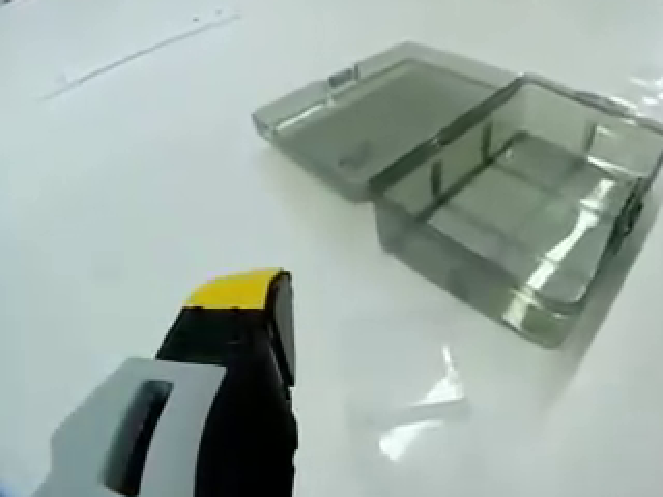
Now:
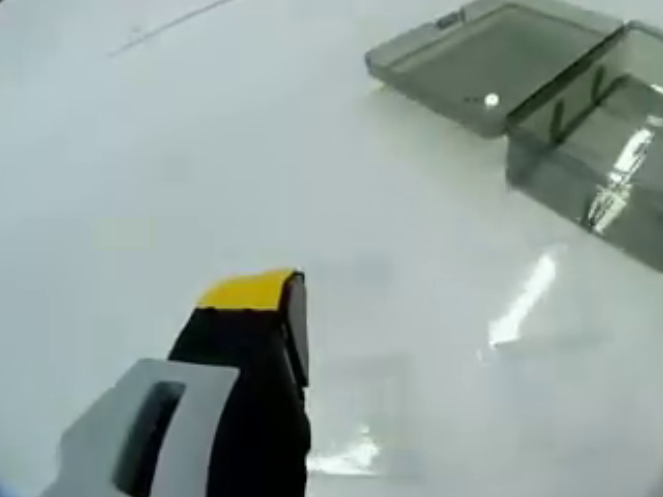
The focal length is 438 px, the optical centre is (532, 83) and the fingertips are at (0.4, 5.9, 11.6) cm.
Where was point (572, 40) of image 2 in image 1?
[467, 96]
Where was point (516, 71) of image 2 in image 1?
[401, 131]
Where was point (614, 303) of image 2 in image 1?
[485, 375]
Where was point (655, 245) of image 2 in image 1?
[532, 314]
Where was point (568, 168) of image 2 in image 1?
[435, 238]
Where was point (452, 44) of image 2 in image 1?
[344, 103]
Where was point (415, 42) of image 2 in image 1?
[304, 101]
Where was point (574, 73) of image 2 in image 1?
[456, 132]
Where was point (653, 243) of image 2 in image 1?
[530, 312]
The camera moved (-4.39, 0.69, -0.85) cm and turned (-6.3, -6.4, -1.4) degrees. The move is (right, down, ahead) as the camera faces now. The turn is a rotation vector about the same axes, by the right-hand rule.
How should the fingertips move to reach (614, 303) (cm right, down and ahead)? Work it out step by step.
In image 1: (485, 375)
Lens distortion: too large to triangulate
Depth by eye ~ 18.7 cm
Right of the camera ~ 3.9 cm
Down from the camera ~ 10.5 cm
From the fingertips = (right, down, depth) - fingertips = (3.9, 10.5, 18.7) - (0.4, 5.9, 11.6) = (3.5, 4.6, 7.1) cm
Is that point where the fingertips would close? no
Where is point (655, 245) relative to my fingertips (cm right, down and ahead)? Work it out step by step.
In image 1: (532, 314)
Lens distortion: too large to triangulate
Depth by eye ~ 19.5 cm
Right of the camera ~ 6.0 cm
Down from the camera ~ 7.8 cm
From the fingertips = (right, down, depth) - fingertips = (6.0, 7.8, 19.5) - (0.4, 5.9, 11.6) = (5.6, 1.9, 7.9) cm
Is that point where the fingertips would close? no
